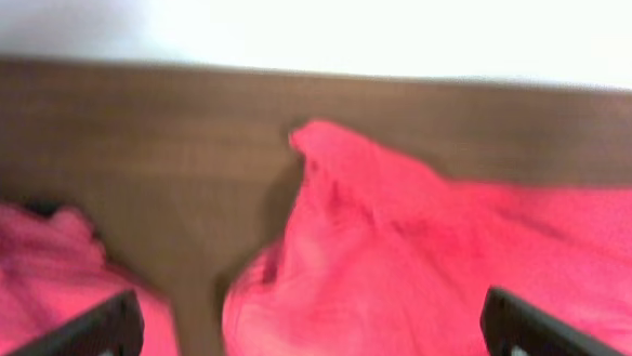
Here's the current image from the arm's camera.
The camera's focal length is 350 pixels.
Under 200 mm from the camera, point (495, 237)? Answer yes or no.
no
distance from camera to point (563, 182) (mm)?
385 mm
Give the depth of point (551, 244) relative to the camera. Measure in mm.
356 mm
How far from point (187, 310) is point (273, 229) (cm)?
11.0 cm
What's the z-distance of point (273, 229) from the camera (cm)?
36.0 cm
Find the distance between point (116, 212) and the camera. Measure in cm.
36.4 cm
